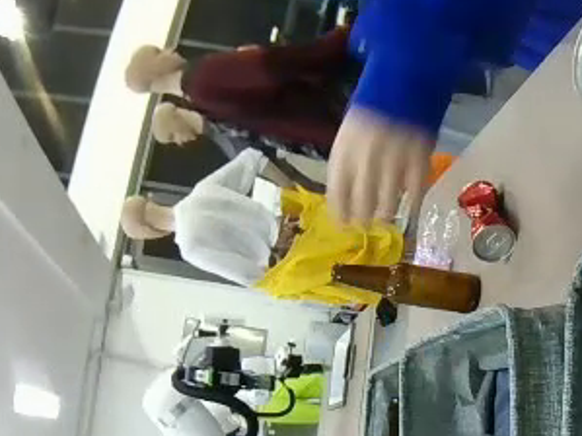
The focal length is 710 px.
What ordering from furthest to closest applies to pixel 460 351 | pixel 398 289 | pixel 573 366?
pixel 398 289, pixel 460 351, pixel 573 366

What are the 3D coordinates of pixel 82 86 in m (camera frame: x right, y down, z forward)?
(-1.622, -1.034, 5.301)

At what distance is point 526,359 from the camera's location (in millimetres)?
491

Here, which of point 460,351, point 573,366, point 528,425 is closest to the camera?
point 573,366

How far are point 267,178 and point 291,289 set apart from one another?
531 mm

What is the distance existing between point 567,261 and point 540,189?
0.415 ft

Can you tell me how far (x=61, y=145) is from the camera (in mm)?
5133

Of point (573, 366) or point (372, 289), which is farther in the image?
point (372, 289)

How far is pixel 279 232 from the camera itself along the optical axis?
2775mm

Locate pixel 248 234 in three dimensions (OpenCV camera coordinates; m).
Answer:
(-0.166, 0.061, 2.738)

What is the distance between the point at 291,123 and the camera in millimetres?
2234

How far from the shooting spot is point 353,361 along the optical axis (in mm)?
2640

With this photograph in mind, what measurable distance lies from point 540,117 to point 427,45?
301mm

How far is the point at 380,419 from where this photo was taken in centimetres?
105.0

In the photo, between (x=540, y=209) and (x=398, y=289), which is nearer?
(x=540, y=209)

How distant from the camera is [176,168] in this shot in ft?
18.351

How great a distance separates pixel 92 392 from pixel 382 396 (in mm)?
4748

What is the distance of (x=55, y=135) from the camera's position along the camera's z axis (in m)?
5.013

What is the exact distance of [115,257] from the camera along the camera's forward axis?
5.557 m

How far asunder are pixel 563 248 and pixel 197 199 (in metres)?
2.201

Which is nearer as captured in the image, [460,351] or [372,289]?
[460,351]

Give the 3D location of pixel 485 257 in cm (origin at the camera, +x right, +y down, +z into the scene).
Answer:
(23.9, 4.7, 85.0)

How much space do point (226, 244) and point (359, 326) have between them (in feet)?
1.958
